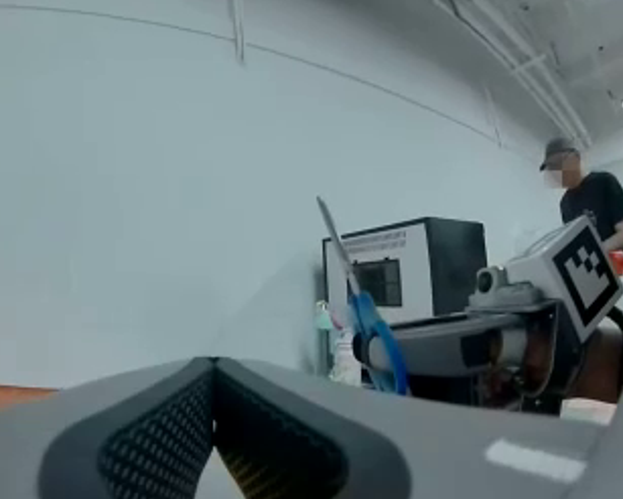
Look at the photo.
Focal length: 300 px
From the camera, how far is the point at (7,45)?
56.0 cm
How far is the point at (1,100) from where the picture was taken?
56.2 cm
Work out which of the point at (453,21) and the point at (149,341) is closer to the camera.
the point at (149,341)
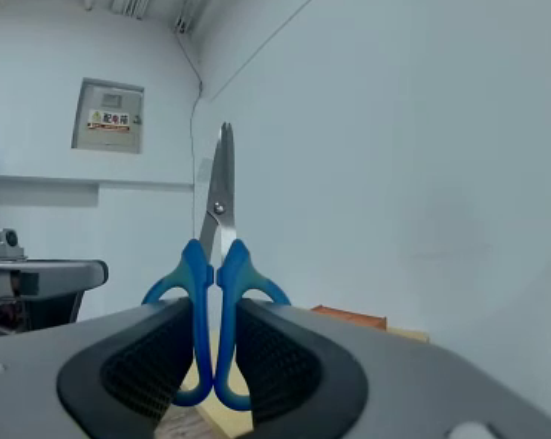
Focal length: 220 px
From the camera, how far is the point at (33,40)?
67.8 cm
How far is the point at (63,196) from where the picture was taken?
96.7 cm
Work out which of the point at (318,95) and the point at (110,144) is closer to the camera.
the point at (318,95)
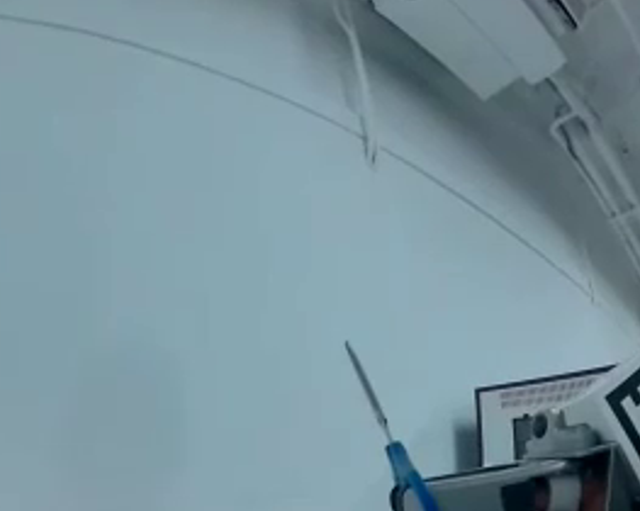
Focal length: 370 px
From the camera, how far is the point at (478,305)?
140.9 cm
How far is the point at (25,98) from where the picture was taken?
69.4 cm
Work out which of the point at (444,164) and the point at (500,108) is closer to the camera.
the point at (444,164)
